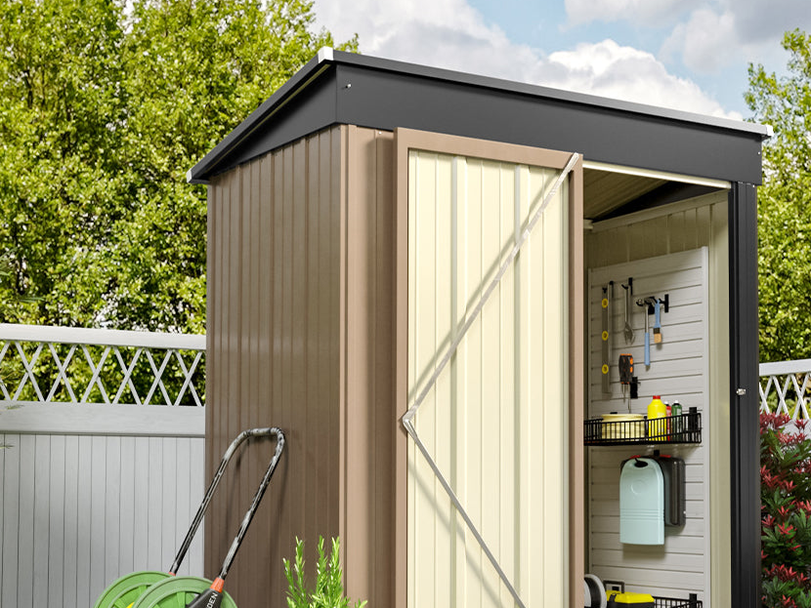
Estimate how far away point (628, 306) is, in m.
6.906
